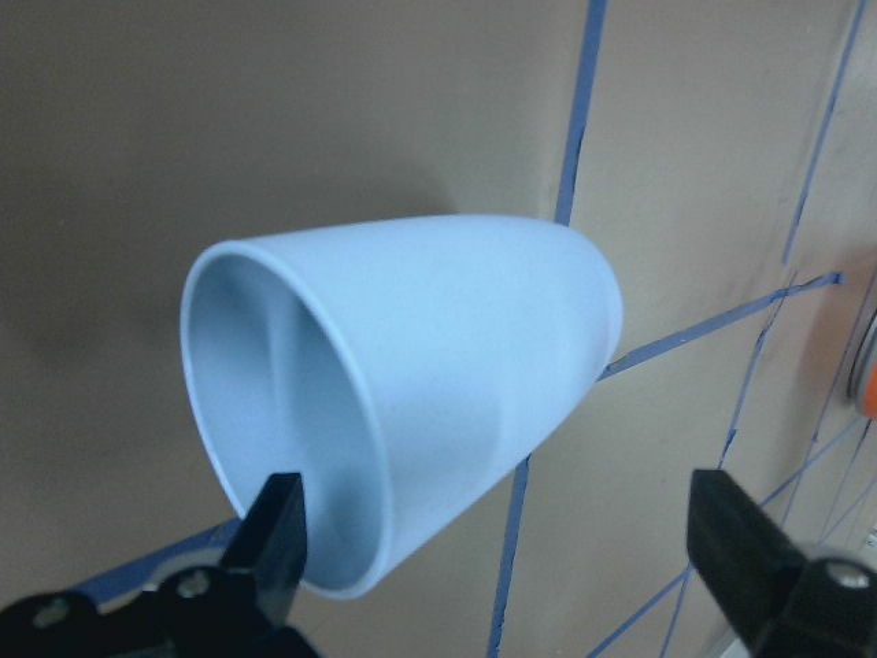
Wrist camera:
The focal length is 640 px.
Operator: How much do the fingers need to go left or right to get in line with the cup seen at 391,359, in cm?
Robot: My estimate is 2.2 centimetres to the left.
